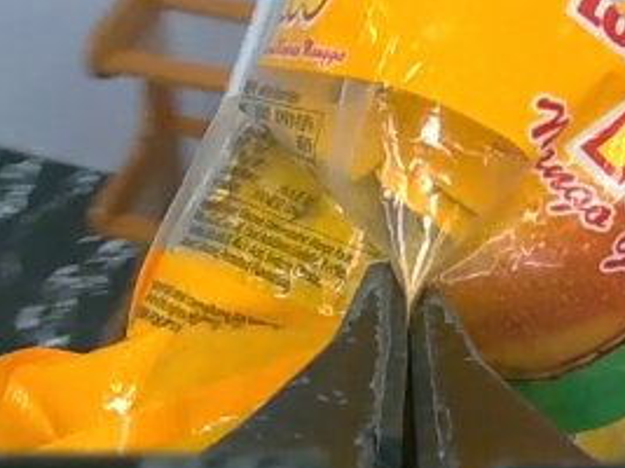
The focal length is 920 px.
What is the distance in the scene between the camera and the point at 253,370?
14.8 cm

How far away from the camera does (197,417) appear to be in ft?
0.483

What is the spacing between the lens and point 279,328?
152 millimetres

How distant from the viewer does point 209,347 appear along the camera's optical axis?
0.156 meters

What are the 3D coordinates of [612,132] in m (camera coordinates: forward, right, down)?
(0.146, 0.049, -0.017)

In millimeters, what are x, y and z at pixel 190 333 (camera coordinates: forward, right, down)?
(158, -20, 16)

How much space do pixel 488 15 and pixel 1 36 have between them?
2.759 feet

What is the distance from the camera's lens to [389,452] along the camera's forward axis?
0.264 ft

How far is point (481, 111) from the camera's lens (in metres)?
0.143

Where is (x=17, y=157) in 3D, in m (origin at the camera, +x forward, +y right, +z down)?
(1.018, -0.313, -0.083)

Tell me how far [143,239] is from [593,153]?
24.21 inches

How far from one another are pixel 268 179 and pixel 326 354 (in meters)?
0.061

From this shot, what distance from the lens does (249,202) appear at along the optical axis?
16.2cm

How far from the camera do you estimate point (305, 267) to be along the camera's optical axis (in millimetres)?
153

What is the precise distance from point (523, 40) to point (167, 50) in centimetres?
66.7

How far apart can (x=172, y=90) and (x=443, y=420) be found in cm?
74.7

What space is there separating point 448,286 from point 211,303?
41 mm

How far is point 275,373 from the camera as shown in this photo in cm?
14.6
